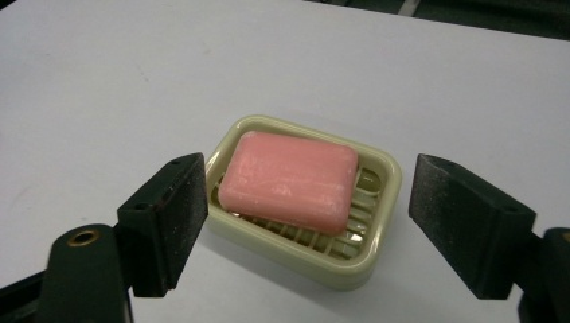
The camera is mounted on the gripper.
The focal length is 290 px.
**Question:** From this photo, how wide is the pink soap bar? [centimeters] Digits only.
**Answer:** 5.2

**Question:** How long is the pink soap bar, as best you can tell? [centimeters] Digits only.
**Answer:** 7.3

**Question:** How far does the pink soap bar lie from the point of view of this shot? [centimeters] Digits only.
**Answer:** 16.6

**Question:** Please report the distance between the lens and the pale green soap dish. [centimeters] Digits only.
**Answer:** 15.7

